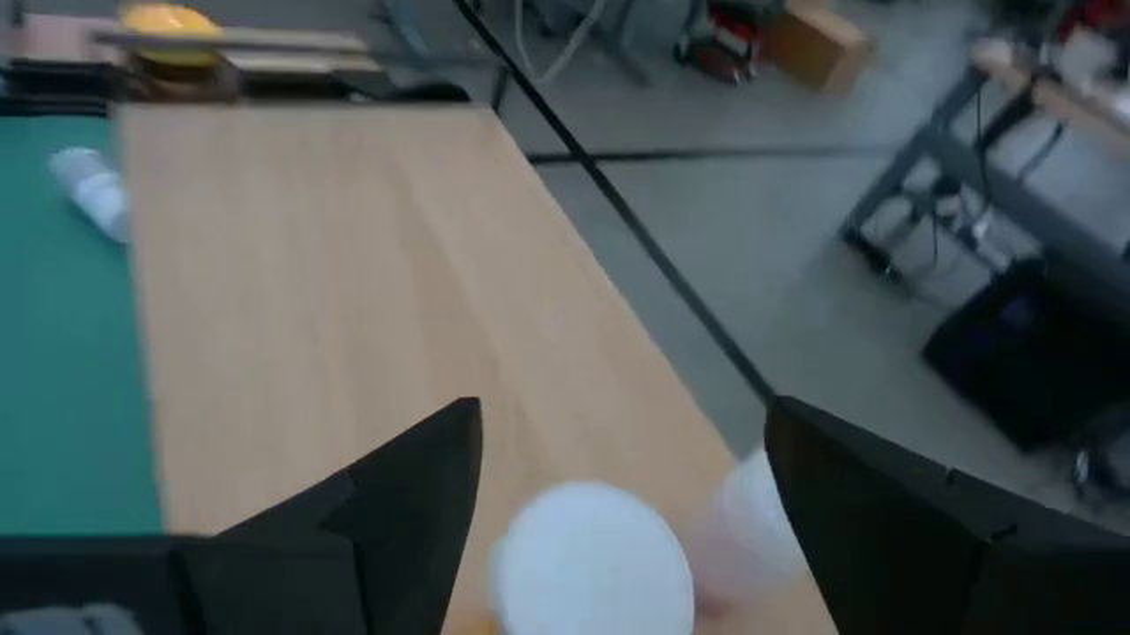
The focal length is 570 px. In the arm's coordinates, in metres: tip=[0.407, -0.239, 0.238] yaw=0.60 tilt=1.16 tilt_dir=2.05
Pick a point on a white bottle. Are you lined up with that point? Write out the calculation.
White bottle: at (83, 175)
Where the gripper would land, going straight down: (573, 496)
Error right in the picture ≈ -0.289 m
Error up in the picture ≈ 0.269 m
Picture right, in the arm's axes = (cos(yaw), sin(yaw)) = (cos(0.60), sin(0.60)) = (0.825, 0.565)
Picture up, in the arm's axes = (-sin(yaw), cos(yaw)) = (-0.565, 0.825)
Move = error right × picture right + error up × picture up = -0.289 × (0.825, 0.565) + 0.269 × (-0.565, 0.825) = (-0.390, 0.059) m
New position = tip + move = (0.407, -0.239) + (-0.390, 0.059) = (0.017, -0.180) m
Length of the move = √((-0.390)² + 0.059²) = 0.394 m
Lined up (within 0.02 m)? 0.394 ≥ 0.02, so no
